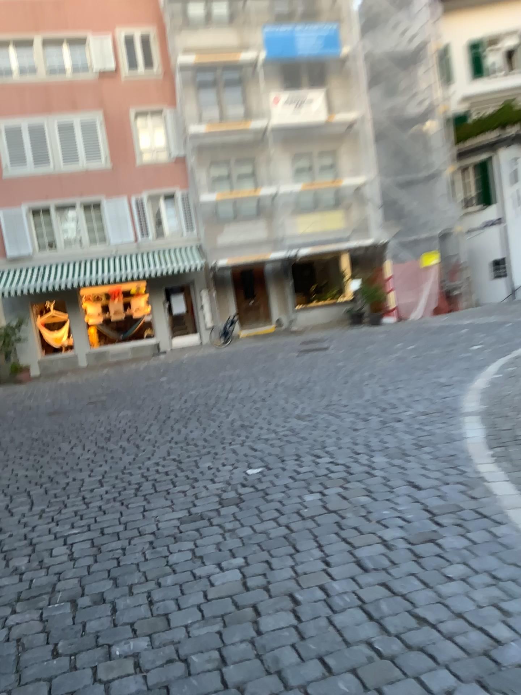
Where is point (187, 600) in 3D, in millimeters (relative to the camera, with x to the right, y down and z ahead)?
(-332, 1198, 2658)

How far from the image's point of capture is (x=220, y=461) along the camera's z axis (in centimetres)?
483

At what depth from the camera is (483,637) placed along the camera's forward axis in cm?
212

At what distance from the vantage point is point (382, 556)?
2832 millimetres

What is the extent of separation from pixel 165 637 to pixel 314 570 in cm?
78

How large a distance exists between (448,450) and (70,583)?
2823 mm

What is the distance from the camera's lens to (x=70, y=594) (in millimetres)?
2846

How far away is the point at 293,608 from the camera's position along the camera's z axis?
2471 mm

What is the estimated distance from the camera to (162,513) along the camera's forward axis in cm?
380

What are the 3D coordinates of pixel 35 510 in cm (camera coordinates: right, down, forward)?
(-162, 123, 416)

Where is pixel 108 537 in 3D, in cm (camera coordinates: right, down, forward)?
(-91, 120, 350)

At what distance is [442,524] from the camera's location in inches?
123

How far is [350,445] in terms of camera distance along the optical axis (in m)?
4.84

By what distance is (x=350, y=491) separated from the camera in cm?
378

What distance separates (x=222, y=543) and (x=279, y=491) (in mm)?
812
